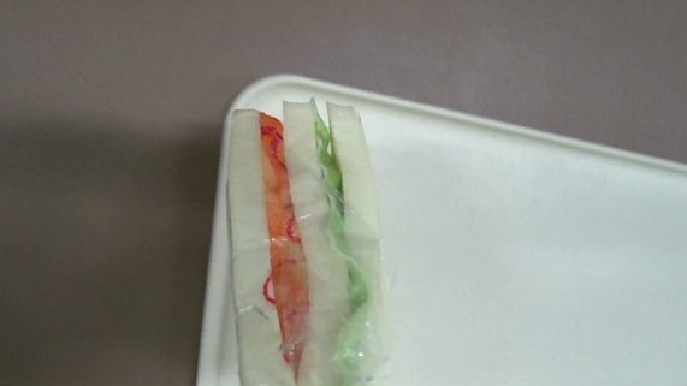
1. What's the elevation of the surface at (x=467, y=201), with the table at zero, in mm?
Measured up from the table, the surface at (x=467, y=201) is at 0mm.
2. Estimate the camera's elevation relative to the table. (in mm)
The lens's height over the table is 274mm.
